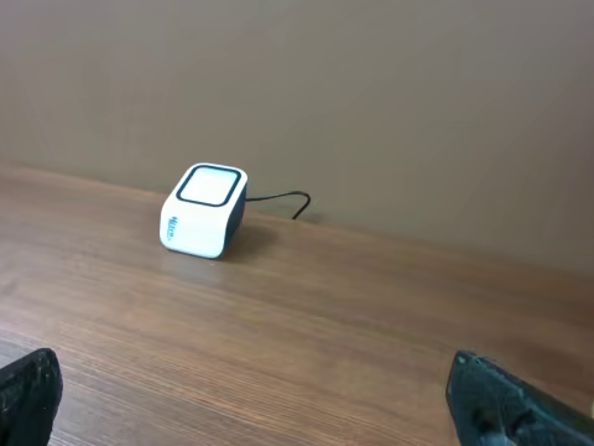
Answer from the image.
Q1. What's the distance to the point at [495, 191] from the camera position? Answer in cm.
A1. Approx. 59.1cm.

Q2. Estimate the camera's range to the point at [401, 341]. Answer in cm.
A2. Approx. 41.6cm.

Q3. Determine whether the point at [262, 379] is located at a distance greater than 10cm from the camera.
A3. Yes.

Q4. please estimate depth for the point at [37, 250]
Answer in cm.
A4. Approx. 46.9cm.

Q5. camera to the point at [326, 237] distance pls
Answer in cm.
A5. Approx. 61.3cm.

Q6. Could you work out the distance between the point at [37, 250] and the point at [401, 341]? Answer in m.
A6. Approx. 0.439m.

